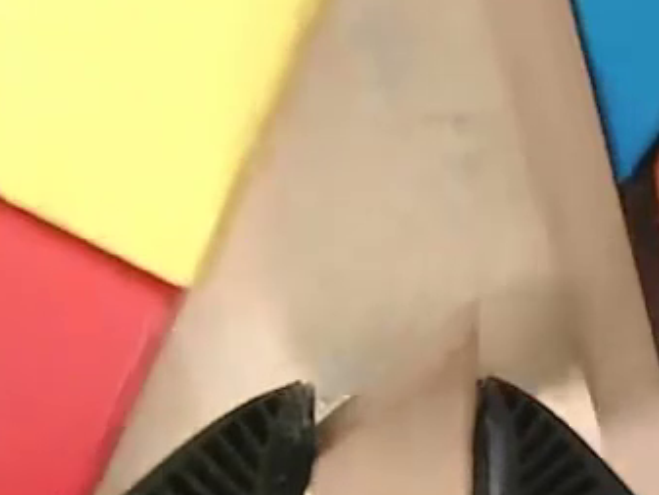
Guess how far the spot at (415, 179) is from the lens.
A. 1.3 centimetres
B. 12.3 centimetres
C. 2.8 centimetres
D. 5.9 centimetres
B

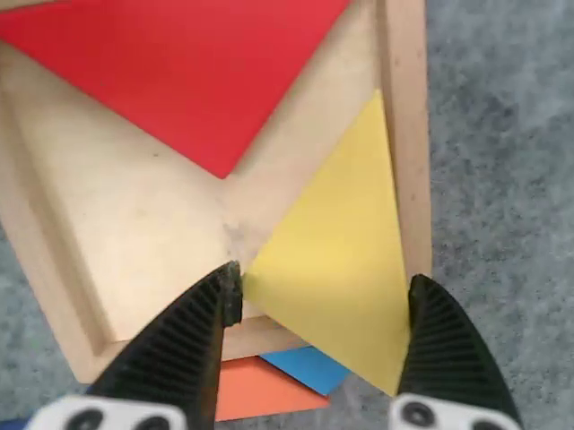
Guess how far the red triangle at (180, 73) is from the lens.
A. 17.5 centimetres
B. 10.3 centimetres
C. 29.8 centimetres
B

